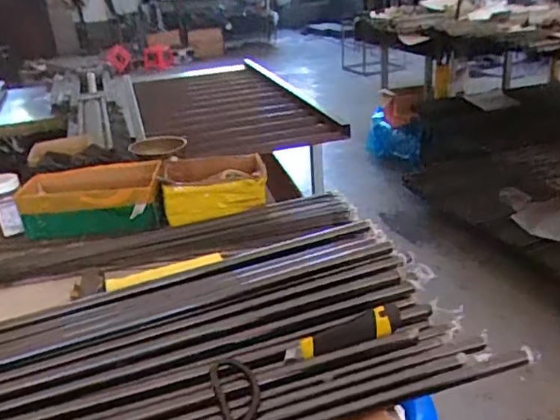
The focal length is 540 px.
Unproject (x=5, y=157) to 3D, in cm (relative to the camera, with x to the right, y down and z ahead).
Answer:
(-118.1, -22.6, 234.7)

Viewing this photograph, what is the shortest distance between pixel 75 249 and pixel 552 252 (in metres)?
2.035

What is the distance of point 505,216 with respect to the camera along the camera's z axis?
2.486m

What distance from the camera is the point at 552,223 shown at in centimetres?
225.6

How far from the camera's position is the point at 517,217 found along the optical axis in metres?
2.411

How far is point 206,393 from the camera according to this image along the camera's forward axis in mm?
636

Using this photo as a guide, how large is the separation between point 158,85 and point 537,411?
179.1 centimetres

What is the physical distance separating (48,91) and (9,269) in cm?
180.0

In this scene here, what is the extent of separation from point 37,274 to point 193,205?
31.0 cm

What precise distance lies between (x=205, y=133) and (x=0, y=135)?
976 mm

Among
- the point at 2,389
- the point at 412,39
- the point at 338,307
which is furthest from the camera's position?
the point at 412,39

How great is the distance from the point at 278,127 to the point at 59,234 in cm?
86.7

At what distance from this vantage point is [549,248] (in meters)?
2.304

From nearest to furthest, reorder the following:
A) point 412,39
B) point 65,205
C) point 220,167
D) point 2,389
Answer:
point 2,389 → point 65,205 → point 220,167 → point 412,39

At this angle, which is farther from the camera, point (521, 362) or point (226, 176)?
point (226, 176)

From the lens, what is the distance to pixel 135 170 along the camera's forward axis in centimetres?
110.2

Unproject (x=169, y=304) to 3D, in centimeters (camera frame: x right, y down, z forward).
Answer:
(-14.7, 12.5, 72.6)

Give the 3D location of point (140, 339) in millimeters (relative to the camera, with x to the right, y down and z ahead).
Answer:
(-175, 162, 684)

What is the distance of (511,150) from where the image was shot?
8.693ft

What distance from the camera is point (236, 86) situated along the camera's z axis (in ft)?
6.677

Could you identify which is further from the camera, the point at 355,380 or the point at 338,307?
the point at 338,307

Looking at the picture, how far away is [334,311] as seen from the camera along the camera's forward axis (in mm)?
726

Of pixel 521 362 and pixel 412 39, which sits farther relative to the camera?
pixel 412 39
